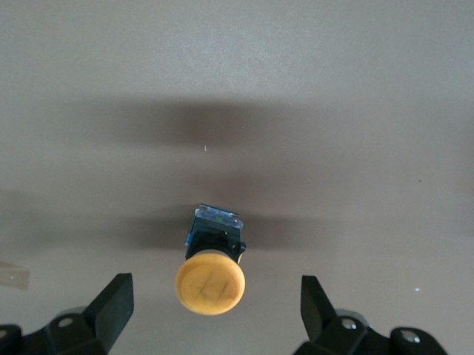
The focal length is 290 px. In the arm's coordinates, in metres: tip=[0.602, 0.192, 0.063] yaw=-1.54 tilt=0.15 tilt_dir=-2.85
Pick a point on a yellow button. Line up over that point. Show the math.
Yellow button: pixel (209, 282)
Where the gripper would land: (220, 282)
Error right in the picture: about -0.006 m
Error up in the picture: about 0.005 m
Picture right, in the arm's axes = (cos(yaw), sin(yaw)) = (cos(-1.54), sin(-1.54)) = (0.031, -1.000)
Picture up, in the arm's axes = (-sin(yaw), cos(yaw)) = (1.000, 0.031)
Move = error right * picture right + error up * picture up = -0.006 * (0.031, -1.000) + 0.005 * (1.000, 0.031) = (0.005, 0.006) m
Goal = tip + move = (0.602, 0.192) + (0.005, 0.006) = (0.607, 0.198) m
Distance to move = sqrt(0.005^2 + 0.006^2) = 0.008 m
Lined up to begin with (within 0.02 m)? 0.008 < 0.02, so yes
